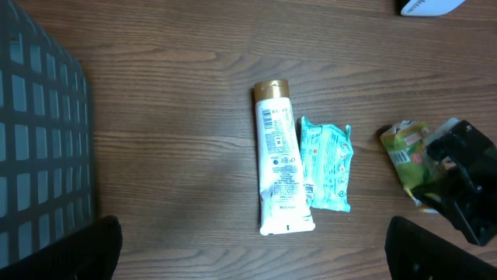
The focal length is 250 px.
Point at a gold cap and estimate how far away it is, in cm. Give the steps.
Position in the image: (273, 89)
Edges: (254, 92), (288, 87)
Size in the image = √((288 - 254)² + (92 - 87)²) = 34 px
Physical size ≈ 4.6 cm
Distance = focal length · physical size / size in the image = 250 · 4.6 / 34 = 33.8 cm
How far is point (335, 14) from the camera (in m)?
0.39
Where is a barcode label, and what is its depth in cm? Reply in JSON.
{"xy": [266, 113], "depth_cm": 33.2}
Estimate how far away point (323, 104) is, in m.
0.39
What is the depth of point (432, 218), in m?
0.40
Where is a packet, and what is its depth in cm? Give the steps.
Position in the image: (327, 152)
Edges: (324, 208), (327, 124)
Size in the image = √((327 - 324)² + (208 - 124)²) = 84 px
Physical size ≈ 11.9 cm
Distance = focal length · physical size / size in the image = 250 · 11.9 / 84 = 35.4 cm
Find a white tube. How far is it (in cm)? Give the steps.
Position in the image: (285, 212)
Edges: (272, 81), (288, 232)
Size in the image = √((288 - 272)² + (232 - 81)²) = 152 px
Physical size ≈ 20.5 cm
Distance = focal length · physical size / size in the image = 250 · 20.5 / 152 = 33.7 cm
